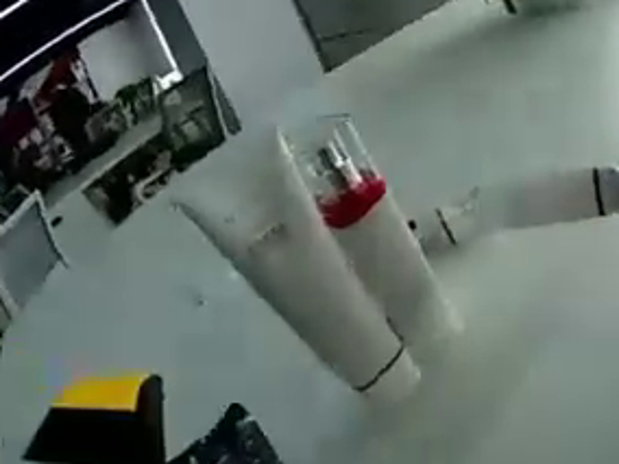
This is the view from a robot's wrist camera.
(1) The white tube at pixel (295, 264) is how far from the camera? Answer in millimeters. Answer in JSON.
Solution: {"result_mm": 225}
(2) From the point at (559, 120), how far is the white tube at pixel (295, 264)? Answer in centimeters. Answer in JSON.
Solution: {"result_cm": 37}
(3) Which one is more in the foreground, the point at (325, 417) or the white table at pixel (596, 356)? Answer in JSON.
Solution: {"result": "white table at pixel (596, 356)"}
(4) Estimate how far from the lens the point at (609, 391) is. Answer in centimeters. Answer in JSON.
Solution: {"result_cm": 20}
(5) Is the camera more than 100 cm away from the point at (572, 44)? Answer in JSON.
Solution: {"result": false}
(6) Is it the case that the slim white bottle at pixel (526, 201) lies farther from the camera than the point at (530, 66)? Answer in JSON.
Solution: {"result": false}
